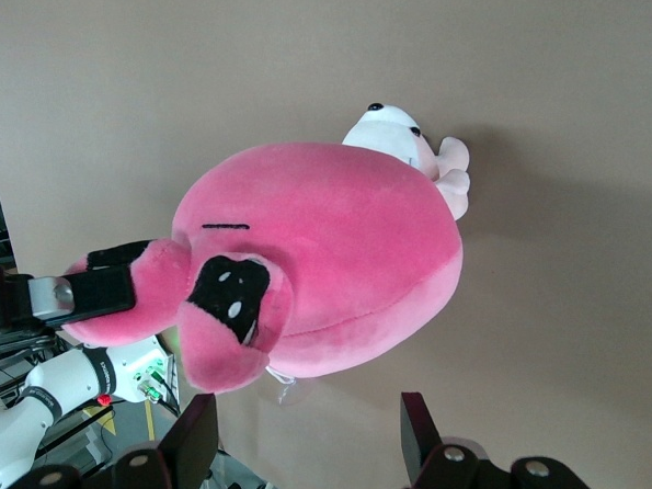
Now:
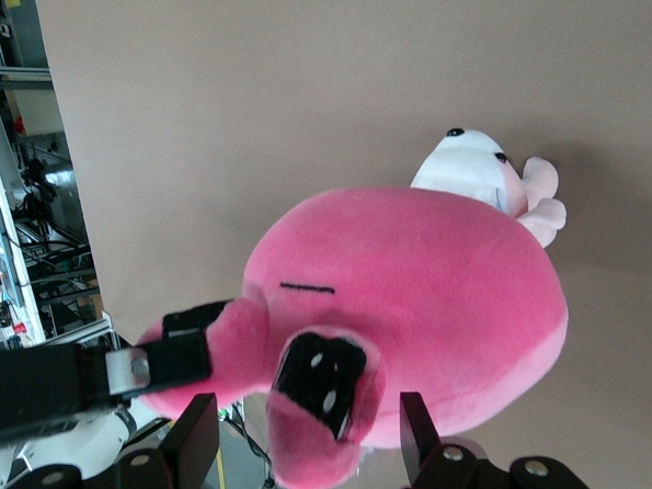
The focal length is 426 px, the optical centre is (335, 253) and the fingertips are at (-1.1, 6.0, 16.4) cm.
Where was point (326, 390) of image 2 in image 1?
[232, 300]
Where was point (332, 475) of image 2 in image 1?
[237, 373]
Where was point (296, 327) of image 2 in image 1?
[211, 255]
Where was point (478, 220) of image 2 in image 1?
[382, 168]
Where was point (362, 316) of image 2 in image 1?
[271, 247]
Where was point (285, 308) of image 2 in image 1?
[205, 246]
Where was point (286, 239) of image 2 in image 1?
[209, 186]
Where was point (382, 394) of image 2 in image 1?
[288, 313]
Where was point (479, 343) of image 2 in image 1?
[377, 270]
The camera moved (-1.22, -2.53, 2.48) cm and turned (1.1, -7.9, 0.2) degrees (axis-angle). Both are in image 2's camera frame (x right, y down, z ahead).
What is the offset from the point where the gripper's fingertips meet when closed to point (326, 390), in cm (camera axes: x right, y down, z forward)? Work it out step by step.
Match in image 1: (232, 300)
Lens distortion: small
Corrected for the turn = (232, 300) rotated by (-1.1, 7.9, -0.2) degrees = (293, 307)
Disparity in y = 307 - 390 = -83 px
Pixels from centre = 307 - 253 = 54 px
Depth = (focal length × move down - pixels from centre × move ahead) / disparity = (426 × (-2.53) - 54 × 2.48) / (-83) = (-1077.78 - 133.92) / (-83) = -1211.7 / (-83) = 14.6 cm
Right of the camera = (x - centre x) × depth / focal length = (326 - 335) × 14.6 / 426 = -0.3 cm
Down from the camera = (y - centre y) × depth / focal length = (390 - 253) × 14.6 / 426 = 4.7 cm
Offset = (right, down, depth) - fingertips = (-0.3, 4.7, 14.6) - (-1.1, 6.0, 16.4) = (0.8, -1.3, -1.8) cm
Between the fingers? maybe
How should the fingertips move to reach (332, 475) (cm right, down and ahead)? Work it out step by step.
Match in image 1: (237, 373)
Lens distortion: small
Corrected for the turn = (237, 373) rotated by (-1.1, 7.9, -0.2) degrees = (297, 379)
Disparity in y = 379 - 475 = -96 px
Pixels from centre = 379 - 253 = 126 px
Depth = (focal length × move down - pixels from centre × move ahead) / disparity = (426 × (-2.53) - 126 × 2.48) / (-96) = (-1077.78 - 312.48) / (-96) = -1390.26 / (-96) = 14.5 cm
Right of the camera = (x - centre x) × depth / focal length = (332 - 335) × 14.5 / 426 = -0.1 cm
Down from the camera = (y - centre y) × depth / focal length = (475 - 253) × 14.5 / 426 = 7.6 cm
Offset = (right, down, depth) - fingertips = (-0.1, 7.6, 14.5) - (-1.1, 6.0, 16.4) = (1.0, 1.6, -1.9) cm
Between the fingers? maybe
